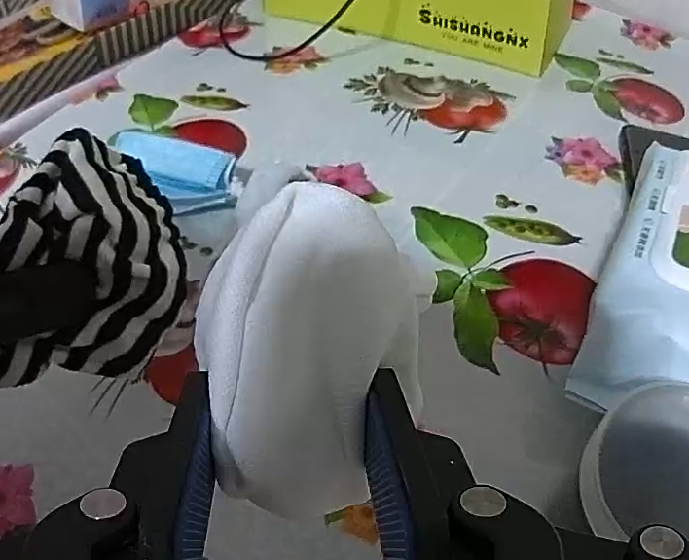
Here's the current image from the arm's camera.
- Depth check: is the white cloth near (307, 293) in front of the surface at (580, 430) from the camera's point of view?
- Yes
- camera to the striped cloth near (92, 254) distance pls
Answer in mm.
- 152 mm.
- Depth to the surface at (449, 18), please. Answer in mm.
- Somewhere near 445 mm.
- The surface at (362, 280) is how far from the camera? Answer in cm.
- Around 11.4 cm.
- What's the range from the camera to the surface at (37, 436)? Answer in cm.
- About 24.0 cm.
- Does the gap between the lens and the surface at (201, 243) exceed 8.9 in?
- Yes
